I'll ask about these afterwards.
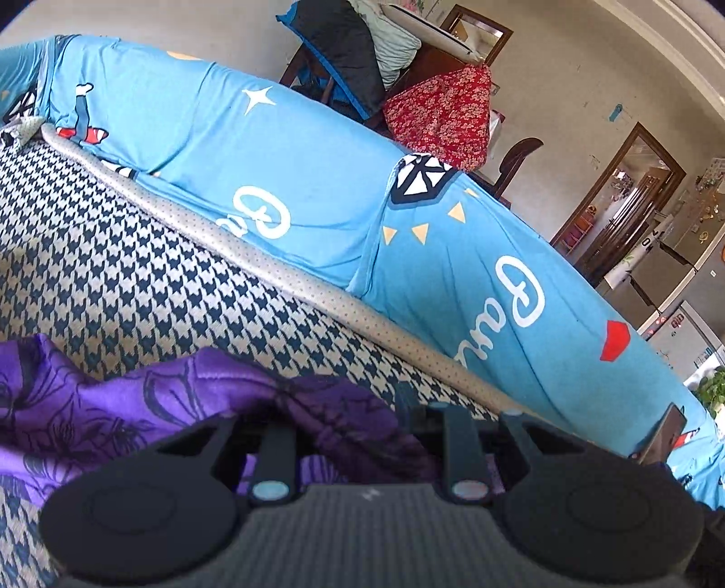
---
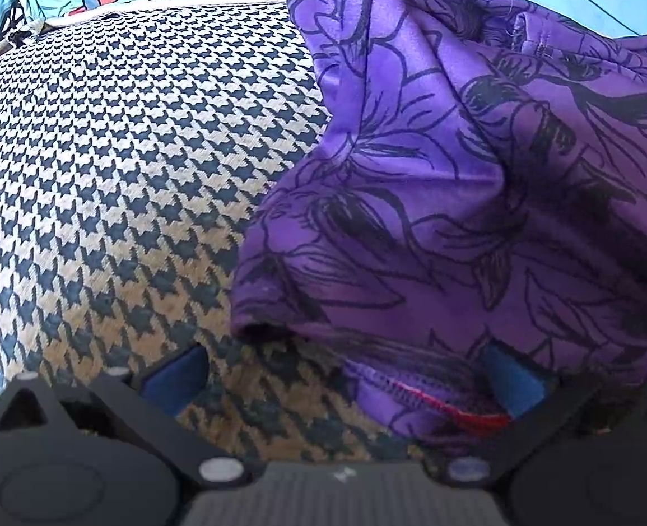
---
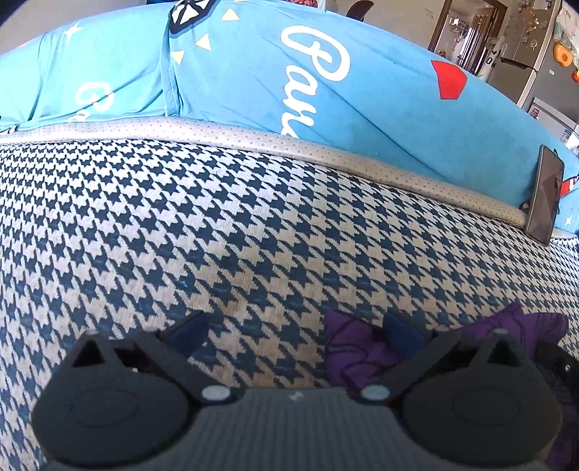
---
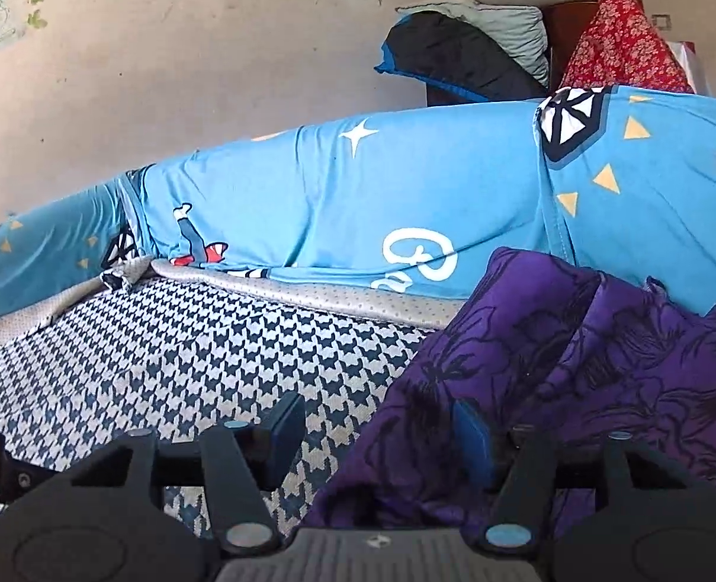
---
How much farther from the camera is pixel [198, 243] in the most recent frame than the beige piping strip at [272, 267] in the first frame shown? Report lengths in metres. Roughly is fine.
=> 0.28
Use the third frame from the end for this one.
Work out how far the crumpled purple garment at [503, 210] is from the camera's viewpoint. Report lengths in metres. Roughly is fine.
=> 0.18
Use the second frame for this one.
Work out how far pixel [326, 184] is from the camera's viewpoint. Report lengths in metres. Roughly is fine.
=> 0.18
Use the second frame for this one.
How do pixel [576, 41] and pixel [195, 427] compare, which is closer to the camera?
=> pixel [195, 427]
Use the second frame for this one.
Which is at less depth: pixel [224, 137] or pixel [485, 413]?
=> pixel [485, 413]
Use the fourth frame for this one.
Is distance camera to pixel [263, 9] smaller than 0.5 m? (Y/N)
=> N
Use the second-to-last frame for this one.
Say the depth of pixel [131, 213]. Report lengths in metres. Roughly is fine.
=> 0.19
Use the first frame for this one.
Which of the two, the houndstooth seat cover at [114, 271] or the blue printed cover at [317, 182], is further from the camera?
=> blue printed cover
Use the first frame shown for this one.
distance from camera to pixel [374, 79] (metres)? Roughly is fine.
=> 1.06
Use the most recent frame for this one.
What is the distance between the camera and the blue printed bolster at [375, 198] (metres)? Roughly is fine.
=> 0.41
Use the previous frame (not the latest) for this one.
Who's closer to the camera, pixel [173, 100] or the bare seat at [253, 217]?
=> bare seat at [253, 217]
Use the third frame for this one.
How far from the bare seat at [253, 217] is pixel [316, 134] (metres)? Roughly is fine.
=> 0.14
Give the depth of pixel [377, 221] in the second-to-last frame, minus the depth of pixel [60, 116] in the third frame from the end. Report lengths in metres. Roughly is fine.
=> -0.08
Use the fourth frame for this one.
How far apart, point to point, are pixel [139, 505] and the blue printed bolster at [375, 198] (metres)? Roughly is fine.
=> 0.38
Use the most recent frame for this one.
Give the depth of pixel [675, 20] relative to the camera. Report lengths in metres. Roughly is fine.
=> 2.40
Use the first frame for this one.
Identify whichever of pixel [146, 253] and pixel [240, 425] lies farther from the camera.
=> pixel [146, 253]
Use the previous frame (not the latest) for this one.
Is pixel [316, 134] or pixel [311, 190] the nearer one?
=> pixel [311, 190]
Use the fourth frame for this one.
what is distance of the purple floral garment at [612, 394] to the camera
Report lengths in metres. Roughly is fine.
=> 0.17
